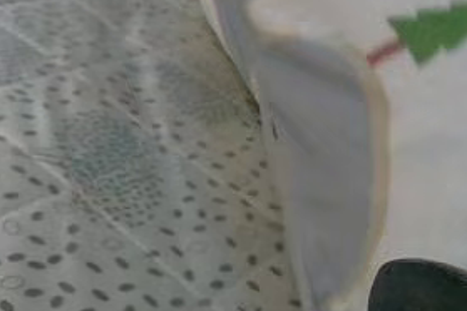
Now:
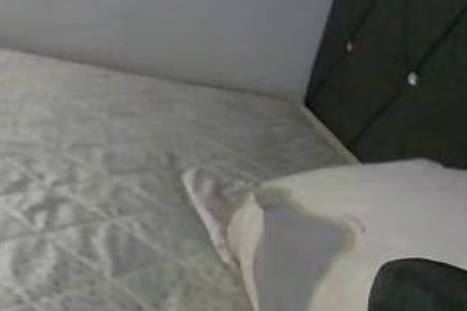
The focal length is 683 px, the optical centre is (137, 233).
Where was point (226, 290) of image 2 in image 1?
[194, 13]
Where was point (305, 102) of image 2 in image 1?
out of view
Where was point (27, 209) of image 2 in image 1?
out of view
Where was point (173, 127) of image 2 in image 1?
out of view
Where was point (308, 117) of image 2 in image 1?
out of view
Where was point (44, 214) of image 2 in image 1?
out of view
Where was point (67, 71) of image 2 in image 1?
out of view
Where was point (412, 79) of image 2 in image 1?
out of view
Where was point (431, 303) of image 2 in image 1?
on the gripper
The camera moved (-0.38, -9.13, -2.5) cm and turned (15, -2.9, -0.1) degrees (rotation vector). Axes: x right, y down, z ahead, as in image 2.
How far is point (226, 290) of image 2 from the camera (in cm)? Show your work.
Match in image 1: (194, 13)
Lens distortion: small
Corrected for the turn = (194, 13) rotated by (-15, 2.9, 0.1) degrees = (226, 198)
Shift in y = 198 − 290 = -92 px
Pixels from centre = 198 − 233 = -35 px
Depth = (focal length × move down − pixels from centre × move ahead) ÷ shift = (683 × (-9.13) − (-35) × (-2.5)) ÷ (-92) = (-6235.79 − 87.5) ÷ (-92) = -6323.29 ÷ (-92) = 68.7 cm
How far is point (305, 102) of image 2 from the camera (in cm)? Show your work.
Match in image 1: out of view, so can't triangulate
Estimated depth ≈ 146.8 cm
